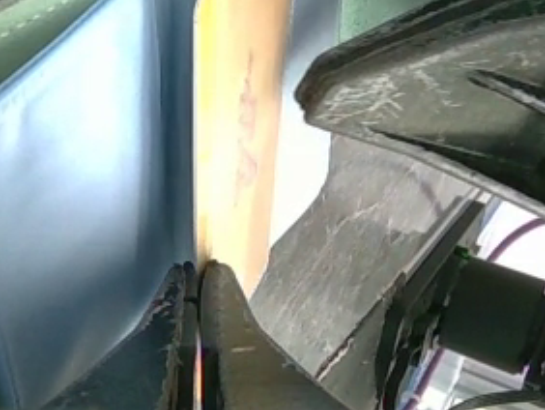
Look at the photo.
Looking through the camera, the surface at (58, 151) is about 10.6 cm away.
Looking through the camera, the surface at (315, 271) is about 28.1 cm away.
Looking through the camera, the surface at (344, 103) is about 16.5 cm away.
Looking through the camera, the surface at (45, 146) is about 10.3 cm away.
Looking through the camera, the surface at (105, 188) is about 12.0 cm away.
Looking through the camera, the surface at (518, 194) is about 18.8 cm away.
